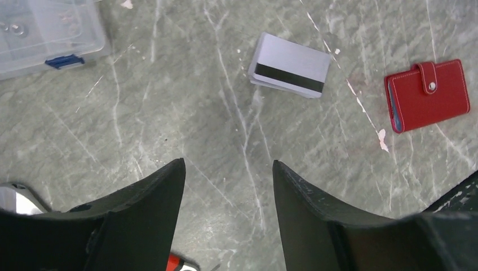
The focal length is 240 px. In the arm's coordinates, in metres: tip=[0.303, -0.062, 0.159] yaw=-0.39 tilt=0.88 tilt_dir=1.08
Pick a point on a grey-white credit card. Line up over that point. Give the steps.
Grey-white credit card: at (289, 66)
Going straight down, the gripper lands at: (218, 150)
Offset right in the image ~ 0.083 m
Offset up in the image ~ 0.101 m
Image right, in the arm's axes = (cos(yaw), sin(yaw)) = (cos(-0.39), sin(-0.39)) = (0.925, -0.380)
Image up, in the arm's axes = (-sin(yaw), cos(yaw)) = (0.380, 0.925)
Move = offset right * image right + offset up * image up = 0.083 * (0.925, -0.380) + 0.101 * (0.380, 0.925) = (0.115, 0.062) m
New position = tip + move = (0.303, -0.062) + (0.115, 0.062) = (0.418, 0.000) m
Length of the move = sqrt(0.115**2 + 0.062**2) = 0.131 m
Already lined up (within 0.02 m)? 0.131 >= 0.02, so no
